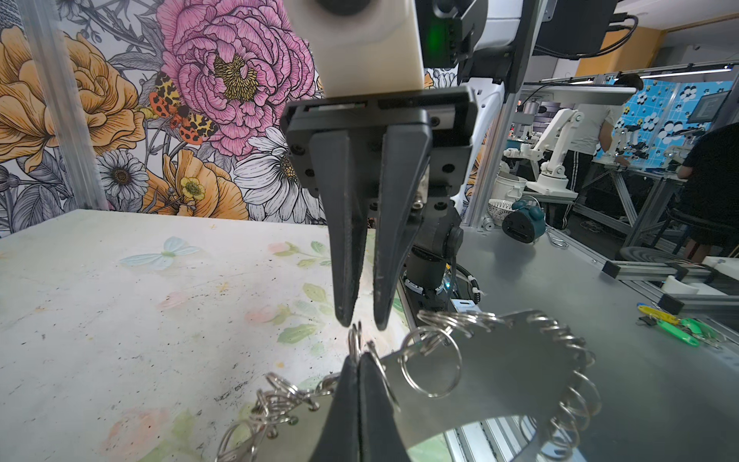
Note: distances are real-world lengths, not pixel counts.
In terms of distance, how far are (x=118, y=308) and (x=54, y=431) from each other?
0.504 feet

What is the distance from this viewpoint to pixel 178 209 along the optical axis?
0.696m

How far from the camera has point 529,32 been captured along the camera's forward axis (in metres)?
0.349

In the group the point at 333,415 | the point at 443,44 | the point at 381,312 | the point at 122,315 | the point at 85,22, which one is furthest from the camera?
the point at 85,22

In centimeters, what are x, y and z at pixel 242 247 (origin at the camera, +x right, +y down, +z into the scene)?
(-23.7, 4.8, 52.2)

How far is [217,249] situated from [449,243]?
42.7 cm

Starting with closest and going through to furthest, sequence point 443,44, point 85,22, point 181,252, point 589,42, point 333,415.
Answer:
point 333,415, point 443,44, point 181,252, point 85,22, point 589,42

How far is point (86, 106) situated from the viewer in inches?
23.35

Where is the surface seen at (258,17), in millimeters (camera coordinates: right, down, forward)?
(-220, -412, 559)

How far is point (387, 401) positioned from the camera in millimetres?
71

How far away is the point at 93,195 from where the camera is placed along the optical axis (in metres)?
0.649

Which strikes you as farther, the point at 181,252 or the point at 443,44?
the point at 181,252

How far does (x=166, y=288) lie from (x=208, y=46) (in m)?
0.491

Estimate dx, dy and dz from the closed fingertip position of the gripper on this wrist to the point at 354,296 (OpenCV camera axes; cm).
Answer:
(-0.2, -2.2, 1.4)

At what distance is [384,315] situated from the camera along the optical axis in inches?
4.00

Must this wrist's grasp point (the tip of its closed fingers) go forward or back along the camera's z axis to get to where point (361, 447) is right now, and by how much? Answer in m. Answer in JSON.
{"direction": "back", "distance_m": 0.032}

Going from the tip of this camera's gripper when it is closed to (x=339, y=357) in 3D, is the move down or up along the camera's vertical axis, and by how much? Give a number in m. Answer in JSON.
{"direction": "down", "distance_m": 0.104}

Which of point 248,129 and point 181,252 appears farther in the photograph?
point 248,129

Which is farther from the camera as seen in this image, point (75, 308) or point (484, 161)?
point (484, 161)

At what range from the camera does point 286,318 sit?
36.6 cm

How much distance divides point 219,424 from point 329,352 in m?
0.126

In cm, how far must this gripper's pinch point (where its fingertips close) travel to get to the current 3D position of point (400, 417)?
3.2

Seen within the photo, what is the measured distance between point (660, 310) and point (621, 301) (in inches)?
2.15

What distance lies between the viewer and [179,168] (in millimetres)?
658

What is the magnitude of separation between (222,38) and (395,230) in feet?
2.217

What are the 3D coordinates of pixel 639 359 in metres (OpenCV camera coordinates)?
(0.397, 0.183, 0.368)

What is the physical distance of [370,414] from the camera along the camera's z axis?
0.219 ft
